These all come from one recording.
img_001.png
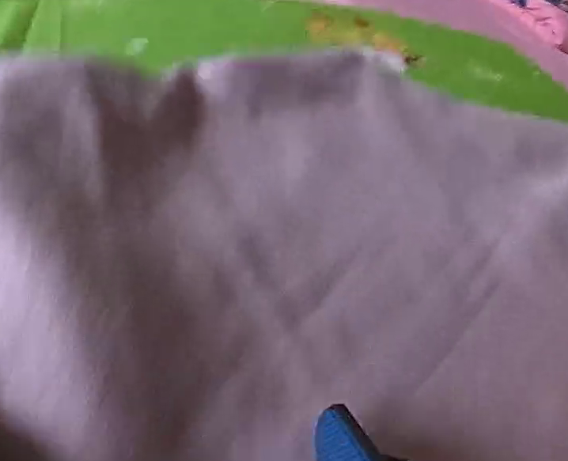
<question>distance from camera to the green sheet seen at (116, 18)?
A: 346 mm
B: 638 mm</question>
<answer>A</answer>
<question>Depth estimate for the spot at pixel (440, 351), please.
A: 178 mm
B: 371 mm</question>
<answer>A</answer>
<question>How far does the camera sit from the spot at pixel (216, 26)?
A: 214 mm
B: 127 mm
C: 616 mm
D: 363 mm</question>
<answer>D</answer>
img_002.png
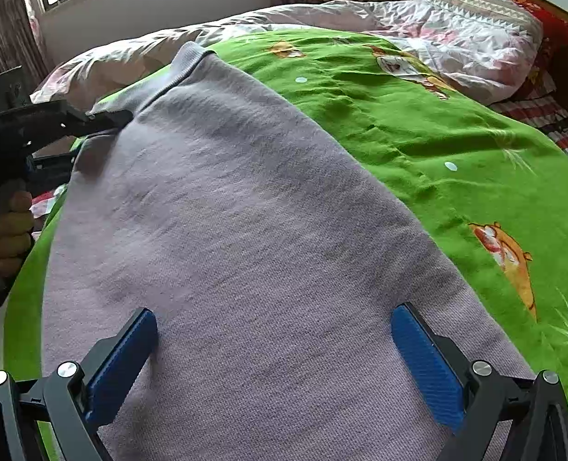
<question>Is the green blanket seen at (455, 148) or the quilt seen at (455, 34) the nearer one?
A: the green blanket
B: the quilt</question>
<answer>A</answer>
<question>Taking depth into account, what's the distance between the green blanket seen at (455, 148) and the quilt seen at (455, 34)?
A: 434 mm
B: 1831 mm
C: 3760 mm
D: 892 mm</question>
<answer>D</answer>
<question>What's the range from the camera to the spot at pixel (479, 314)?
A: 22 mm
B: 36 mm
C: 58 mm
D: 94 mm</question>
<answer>D</answer>
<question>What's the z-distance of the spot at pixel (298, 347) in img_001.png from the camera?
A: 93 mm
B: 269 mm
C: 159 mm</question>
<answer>C</answer>
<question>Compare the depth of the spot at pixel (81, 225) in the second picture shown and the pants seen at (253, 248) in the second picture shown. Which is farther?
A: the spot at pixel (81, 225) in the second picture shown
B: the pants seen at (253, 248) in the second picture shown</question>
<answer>A</answer>
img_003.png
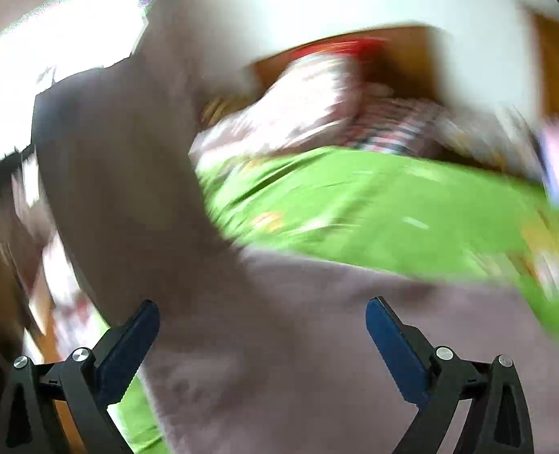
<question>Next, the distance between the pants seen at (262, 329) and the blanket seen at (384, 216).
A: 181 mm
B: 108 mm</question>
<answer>A</answer>
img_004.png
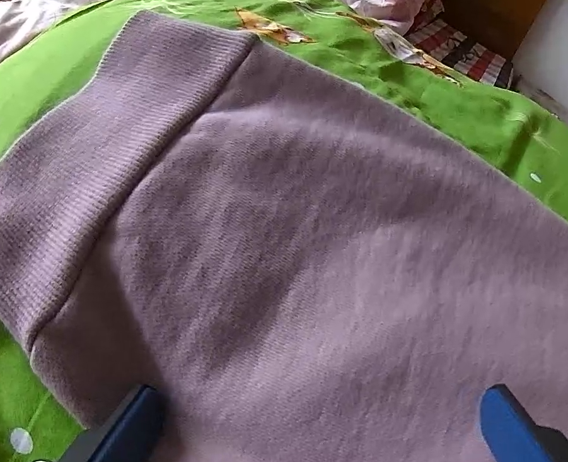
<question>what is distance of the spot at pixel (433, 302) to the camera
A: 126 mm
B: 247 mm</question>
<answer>A</answer>
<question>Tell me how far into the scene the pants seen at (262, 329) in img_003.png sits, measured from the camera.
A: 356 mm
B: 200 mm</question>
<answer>B</answer>
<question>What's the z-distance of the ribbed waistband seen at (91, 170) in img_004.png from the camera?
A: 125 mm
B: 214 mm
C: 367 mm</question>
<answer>A</answer>
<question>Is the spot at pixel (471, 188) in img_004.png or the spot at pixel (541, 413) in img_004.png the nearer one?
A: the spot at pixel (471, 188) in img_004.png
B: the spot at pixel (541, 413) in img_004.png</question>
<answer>B</answer>
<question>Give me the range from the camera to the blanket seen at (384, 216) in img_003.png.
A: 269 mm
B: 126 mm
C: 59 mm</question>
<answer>A</answer>
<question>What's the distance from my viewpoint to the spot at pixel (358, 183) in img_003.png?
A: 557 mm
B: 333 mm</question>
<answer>B</answer>
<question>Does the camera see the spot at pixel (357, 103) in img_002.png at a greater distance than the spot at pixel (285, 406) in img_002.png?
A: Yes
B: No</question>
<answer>A</answer>
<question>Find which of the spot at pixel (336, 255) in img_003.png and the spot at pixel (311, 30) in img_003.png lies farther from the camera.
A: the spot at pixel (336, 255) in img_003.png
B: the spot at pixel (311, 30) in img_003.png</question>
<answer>B</answer>
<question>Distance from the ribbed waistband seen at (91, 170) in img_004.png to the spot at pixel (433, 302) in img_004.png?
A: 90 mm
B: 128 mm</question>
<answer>B</answer>
